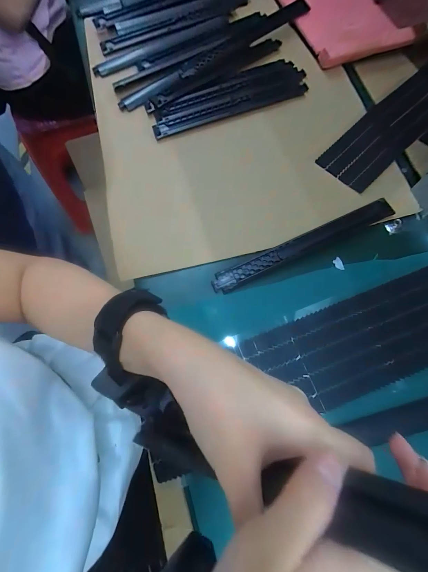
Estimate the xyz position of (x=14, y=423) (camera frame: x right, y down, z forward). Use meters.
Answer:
(-0.129, 0.089, 0.178)

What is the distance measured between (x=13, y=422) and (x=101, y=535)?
0.21 metres

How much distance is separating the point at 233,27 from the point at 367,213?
392 mm

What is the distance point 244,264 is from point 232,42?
0.38 meters

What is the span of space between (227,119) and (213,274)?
9.58 inches

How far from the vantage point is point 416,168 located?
357 mm

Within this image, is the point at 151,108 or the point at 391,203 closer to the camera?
the point at 391,203

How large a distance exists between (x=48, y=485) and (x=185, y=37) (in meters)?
0.63

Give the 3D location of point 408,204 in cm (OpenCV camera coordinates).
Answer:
(24.0, -10.1, 33.8)

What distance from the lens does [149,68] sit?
0.43 meters

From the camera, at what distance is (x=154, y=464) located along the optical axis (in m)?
0.28

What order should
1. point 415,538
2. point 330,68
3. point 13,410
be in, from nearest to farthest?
point 415,538 → point 13,410 → point 330,68

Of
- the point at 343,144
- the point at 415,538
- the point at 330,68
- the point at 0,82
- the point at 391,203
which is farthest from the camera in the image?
the point at 0,82

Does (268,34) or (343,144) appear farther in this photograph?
(268,34)

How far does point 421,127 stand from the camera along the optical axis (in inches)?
15.19

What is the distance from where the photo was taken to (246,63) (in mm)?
435

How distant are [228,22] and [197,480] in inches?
26.26

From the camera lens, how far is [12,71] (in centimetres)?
60.6

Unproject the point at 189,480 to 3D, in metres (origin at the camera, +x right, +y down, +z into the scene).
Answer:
(-0.023, 0.187, 0.265)

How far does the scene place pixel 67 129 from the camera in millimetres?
763

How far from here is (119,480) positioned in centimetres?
31.8

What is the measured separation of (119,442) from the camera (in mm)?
322

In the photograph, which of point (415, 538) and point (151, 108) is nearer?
point (415, 538)
